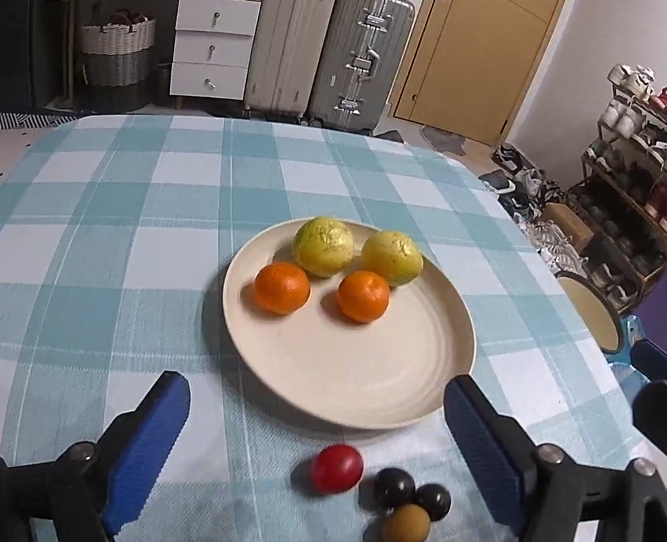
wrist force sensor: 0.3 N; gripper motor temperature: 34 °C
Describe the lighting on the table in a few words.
Bright, with soft shadows
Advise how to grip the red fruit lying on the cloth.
Gently, to avoid squashing it
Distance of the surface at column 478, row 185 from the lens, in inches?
22
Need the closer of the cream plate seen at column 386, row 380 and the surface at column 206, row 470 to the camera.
surface at column 206, row 470
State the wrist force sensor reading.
0.3 N
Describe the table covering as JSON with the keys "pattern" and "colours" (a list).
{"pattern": "checked", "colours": ["blue-green", "white"]}
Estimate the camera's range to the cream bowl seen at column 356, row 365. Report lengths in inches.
10
